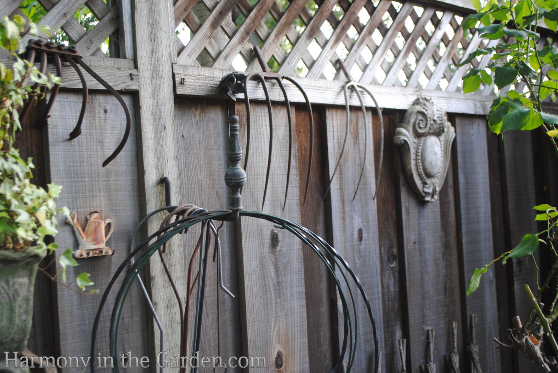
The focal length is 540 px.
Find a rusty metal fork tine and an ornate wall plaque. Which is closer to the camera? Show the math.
Rusty metal fork tine: at (270, 135), depth ~ 116.3 cm
Ornate wall plaque: at (424, 147), depth ~ 147.4 cm
Compare the depths: 116.3 < 147.4
Answer: rusty metal fork tine
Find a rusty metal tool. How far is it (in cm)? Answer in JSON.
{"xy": [263, 77], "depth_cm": 122.0}
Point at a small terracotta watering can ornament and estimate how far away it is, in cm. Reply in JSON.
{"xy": [92, 235], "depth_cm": 103.9}
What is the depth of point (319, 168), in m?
1.359
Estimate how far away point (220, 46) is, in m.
1.242
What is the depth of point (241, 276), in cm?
121.5
